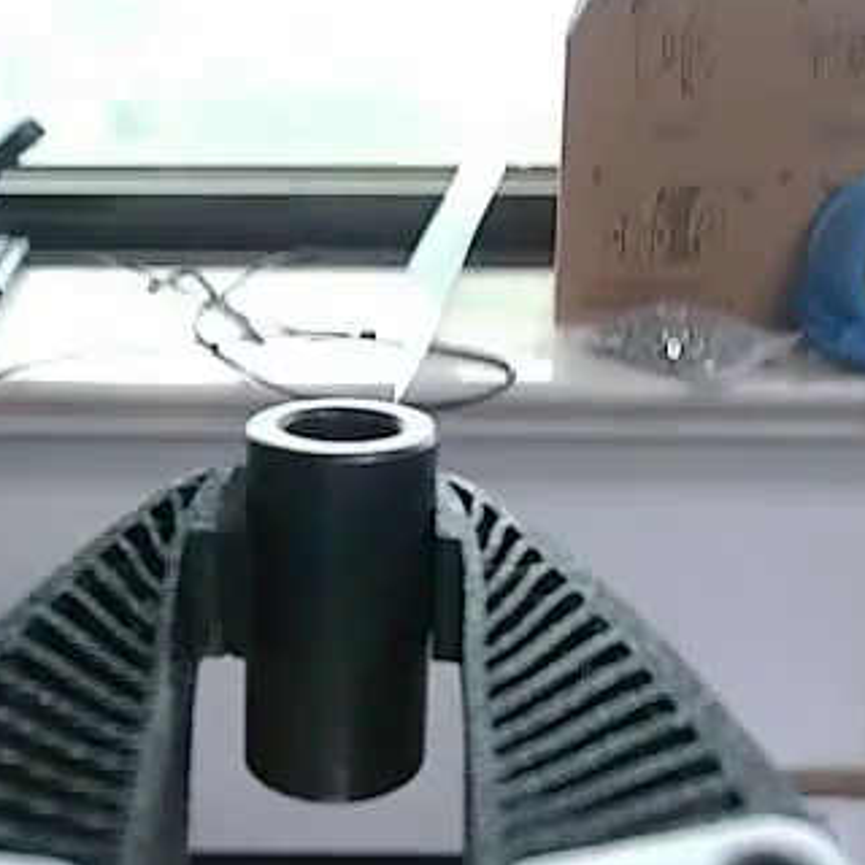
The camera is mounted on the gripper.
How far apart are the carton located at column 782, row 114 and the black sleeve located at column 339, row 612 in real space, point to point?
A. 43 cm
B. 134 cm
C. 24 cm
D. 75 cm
A.
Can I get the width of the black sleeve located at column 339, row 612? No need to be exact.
2 cm
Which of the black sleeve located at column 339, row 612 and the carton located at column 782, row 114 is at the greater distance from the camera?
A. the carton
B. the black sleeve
A.
